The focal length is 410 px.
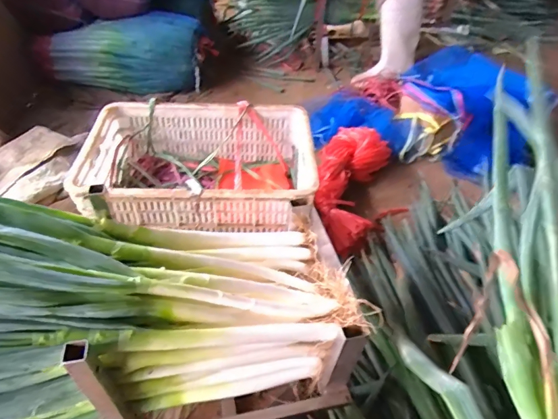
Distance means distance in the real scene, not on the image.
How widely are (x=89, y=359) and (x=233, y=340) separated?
186 mm

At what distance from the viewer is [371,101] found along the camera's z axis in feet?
5.237

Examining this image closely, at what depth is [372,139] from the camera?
1329 millimetres

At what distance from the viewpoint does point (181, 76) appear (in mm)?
1516

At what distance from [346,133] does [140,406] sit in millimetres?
1045

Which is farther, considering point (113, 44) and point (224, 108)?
point (113, 44)

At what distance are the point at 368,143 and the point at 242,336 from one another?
910 mm

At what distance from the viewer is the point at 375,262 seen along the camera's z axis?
3.491 ft

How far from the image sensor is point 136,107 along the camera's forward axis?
110.0 centimetres

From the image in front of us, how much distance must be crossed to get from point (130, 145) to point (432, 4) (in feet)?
4.597

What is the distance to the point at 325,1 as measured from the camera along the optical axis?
1.603 meters

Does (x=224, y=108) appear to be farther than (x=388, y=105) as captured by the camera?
No

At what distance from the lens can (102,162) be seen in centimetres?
97.1

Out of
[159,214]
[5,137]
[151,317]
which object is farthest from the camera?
[5,137]

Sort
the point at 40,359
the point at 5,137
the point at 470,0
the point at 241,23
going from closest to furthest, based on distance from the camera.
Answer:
the point at 40,359 < the point at 5,137 < the point at 241,23 < the point at 470,0

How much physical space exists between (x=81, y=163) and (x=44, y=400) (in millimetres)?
523

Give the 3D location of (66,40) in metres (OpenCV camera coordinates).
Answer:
(-0.745, -0.590, 1.449)

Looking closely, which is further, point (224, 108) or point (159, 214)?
point (224, 108)

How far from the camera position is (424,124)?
1350mm

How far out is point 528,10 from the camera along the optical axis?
6.745 ft

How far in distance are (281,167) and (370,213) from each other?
1.052 feet

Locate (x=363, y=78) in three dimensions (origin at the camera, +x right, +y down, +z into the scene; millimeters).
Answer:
(342, -529, 1684)

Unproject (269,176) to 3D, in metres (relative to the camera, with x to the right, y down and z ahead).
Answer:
(-0.025, -0.088, 1.111)
